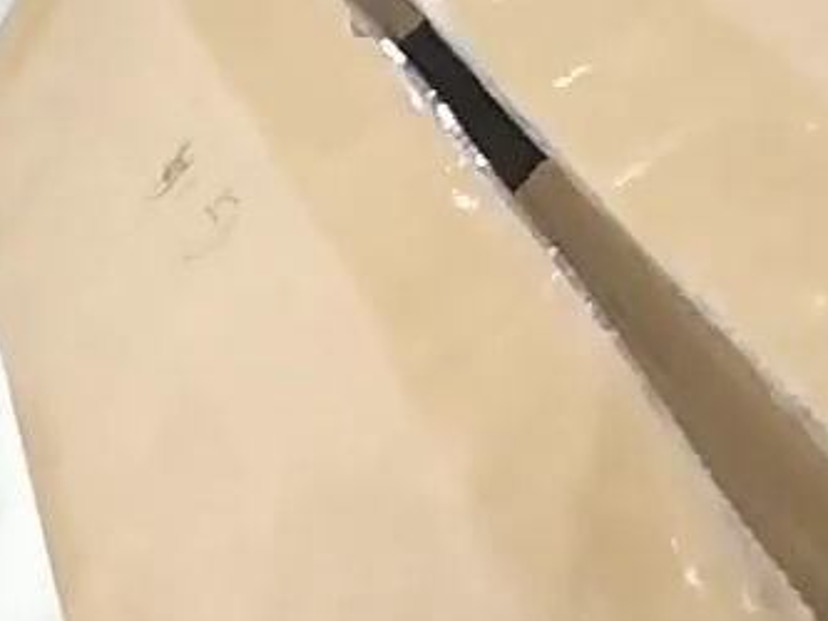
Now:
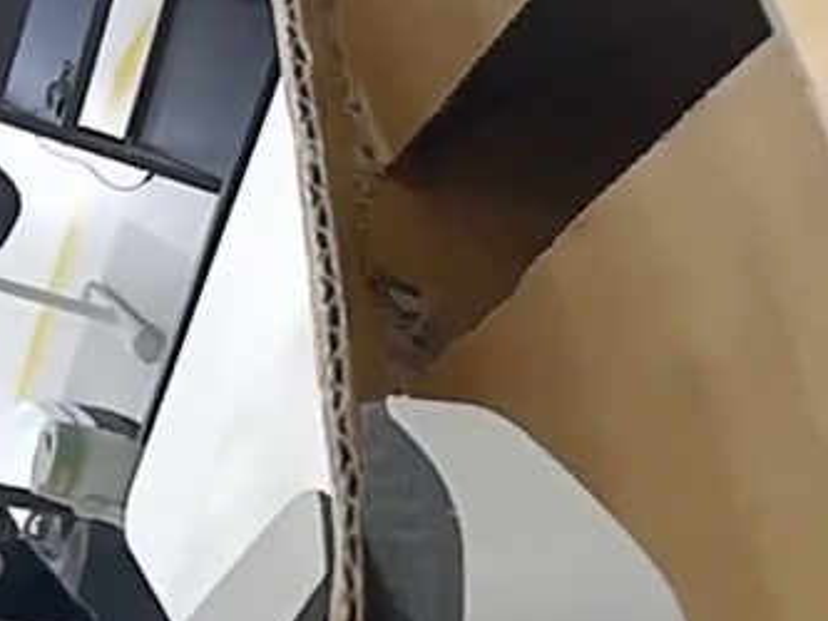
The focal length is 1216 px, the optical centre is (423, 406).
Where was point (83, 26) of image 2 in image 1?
out of view
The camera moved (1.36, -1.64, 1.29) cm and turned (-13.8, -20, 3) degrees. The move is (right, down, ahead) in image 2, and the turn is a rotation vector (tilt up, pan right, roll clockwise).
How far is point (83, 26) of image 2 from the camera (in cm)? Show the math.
Match in image 1: out of view, so can't triangulate
Depth ≈ 166.1 cm
